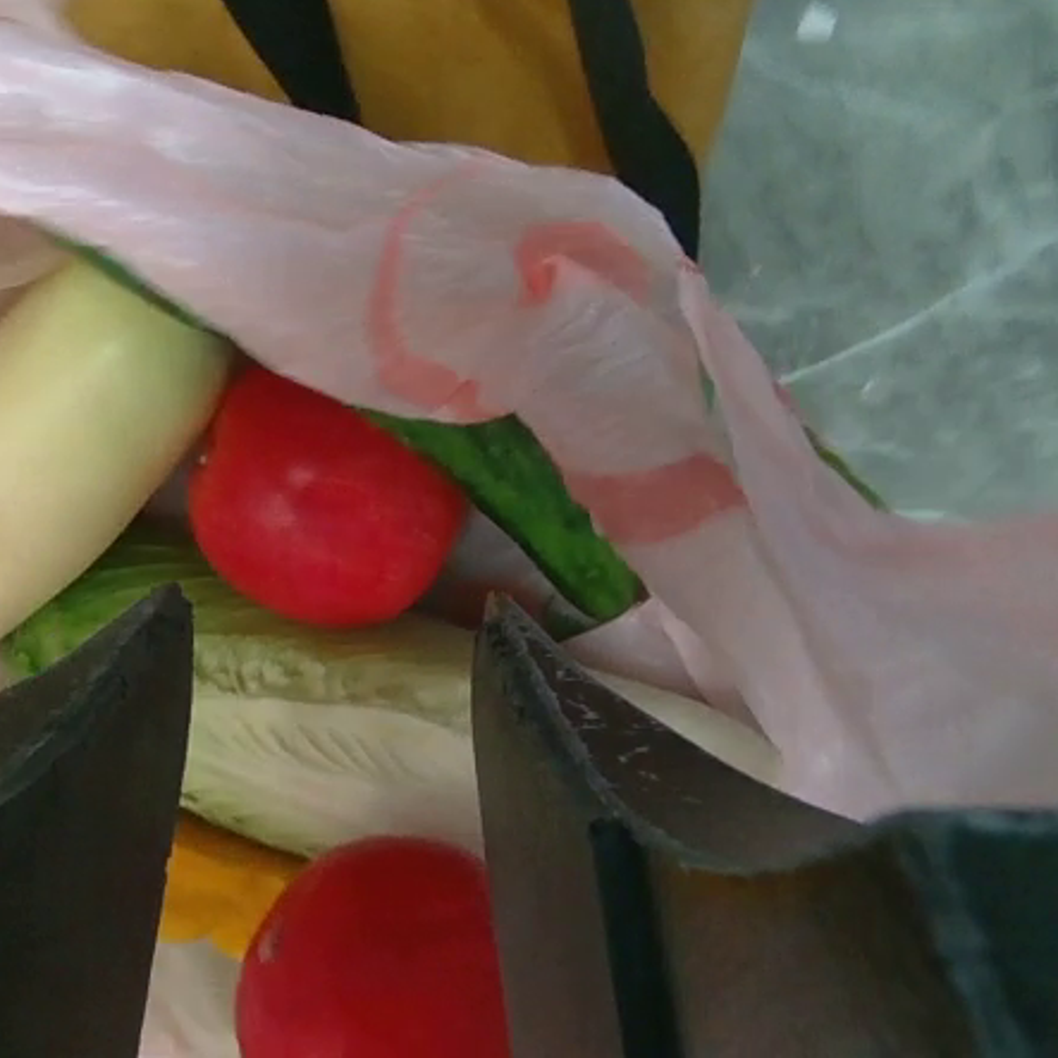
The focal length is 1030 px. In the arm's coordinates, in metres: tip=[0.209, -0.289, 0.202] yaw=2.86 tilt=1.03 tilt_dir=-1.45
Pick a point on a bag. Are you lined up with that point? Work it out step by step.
Bag: pixel (84, 177)
Spot straight below the gripper: (702, 563)
Offset right in the picture ~ -0.018 m
Offset up in the picture ~ 0.057 m
Picture right, in the arm's axes = (cos(yaw), sin(yaw)) = (cos(2.86), sin(2.86)) = (-0.961, 0.278)
Picture up, in the arm's axes = (-sin(yaw), cos(yaw)) = (-0.278, -0.961)
Move = offset right * picture right + offset up * picture up = -0.018 * (-0.961, 0.278) + 0.057 * (-0.278, -0.961) = (0.001, -0.060) m
Target = tip + move = (0.209, -0.289) + (0.001, -0.060) = (0.210, -0.349) m
Length of the move = sqrt(0.001**2 + (-0.060)**2) = 0.060 m
Lined up (within 0.02 m)? 0.060 >= 0.02, so no
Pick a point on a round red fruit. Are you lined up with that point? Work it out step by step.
Round red fruit: pixel (323, 505)
Spot straight below the gripper: (702, 563)
Offset right in the picture ~ -0.073 m
Offset up in the picture ~ 0.016 m
Picture right, in the arm's axes = (cos(yaw), sin(yaw)) = (cos(2.86), sin(2.86)) = (-0.961, 0.278)
Picture up, in the arm's axes = (-sin(yaw), cos(yaw)) = (-0.278, -0.961)
Move = offset right * picture right + offset up * picture up = -0.073 * (-0.961, 0.278) + 0.016 * (-0.278, -0.961) = (0.066, -0.036) m
Target = tip + move = (0.209, -0.289) + (0.066, -0.036) = (0.275, -0.325) m
Length of the move = sqrt(0.066**2 + (-0.036)**2) = 0.075 m
Lined up (within 0.02 m)? 0.075 >= 0.02, so no
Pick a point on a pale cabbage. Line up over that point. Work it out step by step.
Pale cabbage: pixel (347, 727)
Spot straight below the gripper: (702, 563)
Offset right in the picture ~ -0.074 m
Offset up in the picture ~ -0.044 m
Picture right, in the arm's axes = (cos(yaw), sin(yaw)) = (cos(2.86), sin(2.86)) = (-0.961, 0.278)
Picture up, in the arm's axes = (-sin(yaw), cos(yaw)) = (-0.278, -0.961)
Move = offset right * picture right + offset up * picture up = -0.074 * (-0.961, 0.278) + (-0.044) * (-0.278, -0.961) = (0.083, 0.022) m
Target = tip + move = (0.209, -0.289) + (0.083, 0.022) = (0.292, -0.267) m
Length of the move = sqrt(0.083**2 + 0.022**2) = 0.086 m
Already lined up (within 0.02 m)? 0.086 >= 0.02, so no
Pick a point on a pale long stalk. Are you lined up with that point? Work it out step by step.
Pale long stalk: pixel (34, 450)
Spot straight below the gripper: (702, 563)
Offset right in the picture ~ -0.139 m
Offset up in the picture ~ 0.030 m
Picture right, in the arm's axes = (cos(yaw), sin(yaw)) = (cos(2.86), sin(2.86)) = (-0.961, 0.278)
Picture up, in the arm's axes = (-sin(yaw), cos(yaw)) = (-0.278, -0.961)
Move = offset right * picture right + offset up * picture up = -0.139 * (-0.961, 0.278) + 0.030 * (-0.278, -0.961) = (0.125, -0.067) m
Target = tip + move = (0.209, -0.289) + (0.125, -0.067) = (0.334, -0.356) m
Length of the move = sqrt(0.125**2 + (-0.067)**2) = 0.142 m
Lined up (within 0.02 m)? 0.142 >= 0.02, so no
